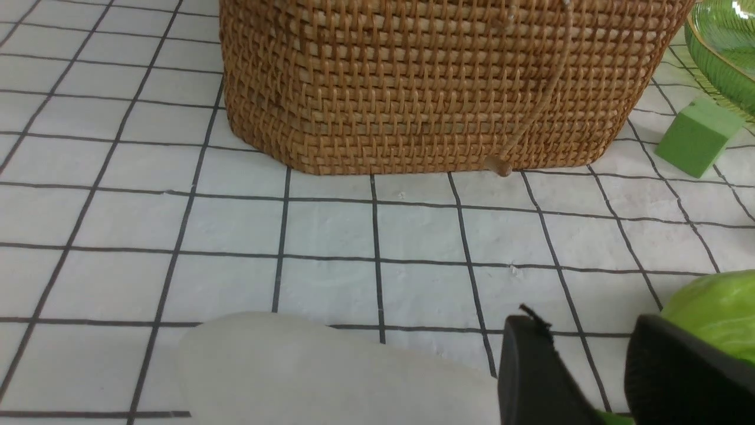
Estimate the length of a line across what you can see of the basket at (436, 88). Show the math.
Real size ≈ 23.8 cm
Edges: (223, 88), (645, 88)
Size in the image = 645 − 223 = 422 px
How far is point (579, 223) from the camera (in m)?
0.303
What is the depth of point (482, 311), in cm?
25.0
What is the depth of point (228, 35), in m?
0.275
